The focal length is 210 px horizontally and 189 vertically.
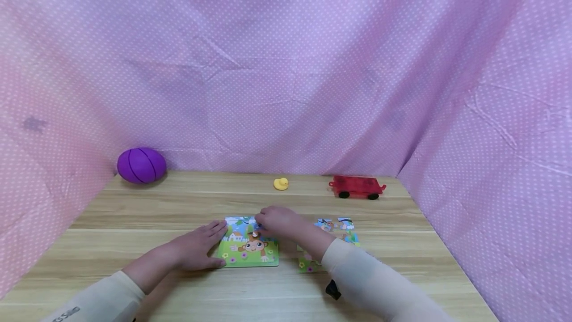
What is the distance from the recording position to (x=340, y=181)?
71.0cm

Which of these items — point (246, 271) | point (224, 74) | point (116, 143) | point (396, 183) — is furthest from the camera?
point (396, 183)

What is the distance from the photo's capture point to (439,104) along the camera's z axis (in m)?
0.631

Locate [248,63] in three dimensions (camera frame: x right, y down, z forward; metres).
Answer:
(-0.108, -0.290, 0.552)

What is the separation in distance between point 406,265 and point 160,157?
30.29 inches

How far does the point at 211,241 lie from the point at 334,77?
0.534 meters

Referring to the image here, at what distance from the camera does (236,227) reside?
22.22 inches

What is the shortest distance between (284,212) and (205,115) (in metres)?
0.403

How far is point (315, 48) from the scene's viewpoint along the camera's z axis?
0.502m

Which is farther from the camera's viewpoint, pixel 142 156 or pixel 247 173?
pixel 247 173

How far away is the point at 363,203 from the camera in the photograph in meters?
0.681

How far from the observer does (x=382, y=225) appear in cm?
61.6

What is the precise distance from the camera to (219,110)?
0.624m

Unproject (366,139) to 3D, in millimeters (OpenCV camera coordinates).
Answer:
(249, -78, 668)

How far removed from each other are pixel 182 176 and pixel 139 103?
10.83 inches

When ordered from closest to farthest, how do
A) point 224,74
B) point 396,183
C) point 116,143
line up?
point 224,74 → point 116,143 → point 396,183

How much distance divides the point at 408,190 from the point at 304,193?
0.377 meters

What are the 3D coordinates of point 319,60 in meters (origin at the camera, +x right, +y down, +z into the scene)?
(0.075, -0.275, 0.505)

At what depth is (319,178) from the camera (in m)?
0.761

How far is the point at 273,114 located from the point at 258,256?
423 millimetres

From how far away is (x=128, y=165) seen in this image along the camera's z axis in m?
0.579

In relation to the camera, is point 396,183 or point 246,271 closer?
point 246,271
